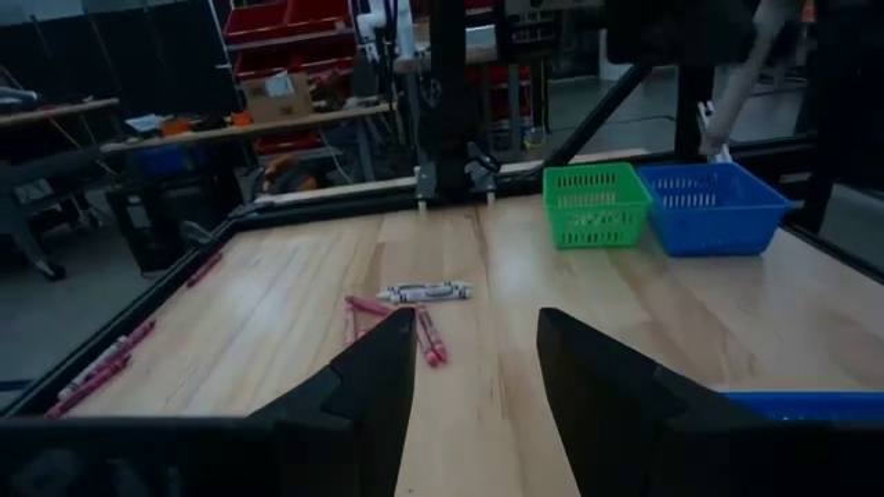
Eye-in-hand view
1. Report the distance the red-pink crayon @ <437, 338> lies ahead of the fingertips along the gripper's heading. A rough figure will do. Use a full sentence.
In the pointing direction, the distance still to close between the jaws and the red-pink crayon @ <437, 338> is 24 centimeters.
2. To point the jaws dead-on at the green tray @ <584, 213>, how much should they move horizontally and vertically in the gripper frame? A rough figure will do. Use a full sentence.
To line the gripper up with the green tray @ <584, 213> in its own frame, it should move 14 centimeters right and 7 centimeters down.
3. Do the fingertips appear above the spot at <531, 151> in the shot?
No.
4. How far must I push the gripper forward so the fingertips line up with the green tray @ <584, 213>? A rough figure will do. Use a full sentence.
Only counting the approach direction, the green tray @ <584, 213> is forward of the fingertip plane by 37 centimeters.
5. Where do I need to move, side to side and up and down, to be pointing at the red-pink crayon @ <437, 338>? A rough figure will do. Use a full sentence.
Aligning the claw with the red-pink crayon @ <437, 338> in the gripper frame takes 2 centimeters left and 15 centimeters down.
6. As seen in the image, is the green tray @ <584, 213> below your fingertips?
No.
